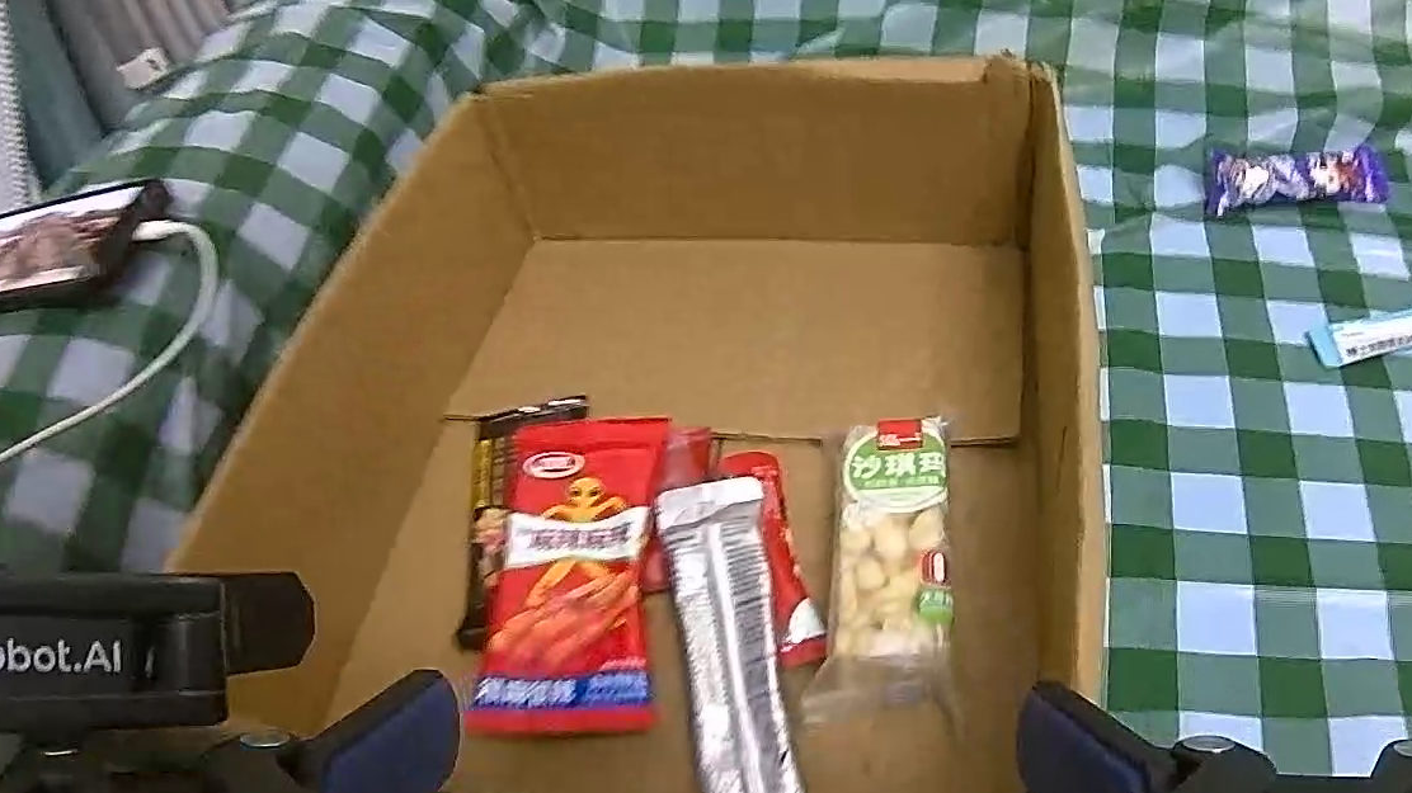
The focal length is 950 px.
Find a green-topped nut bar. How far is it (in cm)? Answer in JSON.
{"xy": [897, 580], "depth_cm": 30.2}
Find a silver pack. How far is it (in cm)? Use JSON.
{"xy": [735, 665], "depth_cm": 30.4}
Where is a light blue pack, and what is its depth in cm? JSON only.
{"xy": [1388, 334], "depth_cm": 38.2}
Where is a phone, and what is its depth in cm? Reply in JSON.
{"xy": [43, 248], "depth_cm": 35.2}
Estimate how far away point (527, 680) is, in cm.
30.4
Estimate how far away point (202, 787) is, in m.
0.079
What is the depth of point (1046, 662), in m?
0.274
